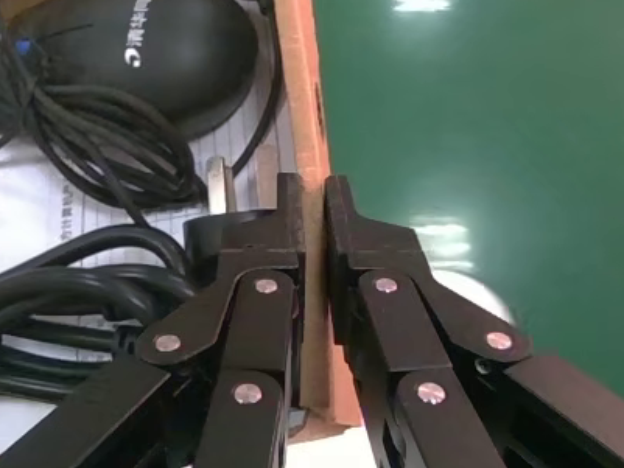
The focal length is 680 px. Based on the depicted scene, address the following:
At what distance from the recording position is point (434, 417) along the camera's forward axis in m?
0.086

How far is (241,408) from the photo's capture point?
0.284 feet

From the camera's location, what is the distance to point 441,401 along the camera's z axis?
88mm

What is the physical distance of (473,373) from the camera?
102 millimetres
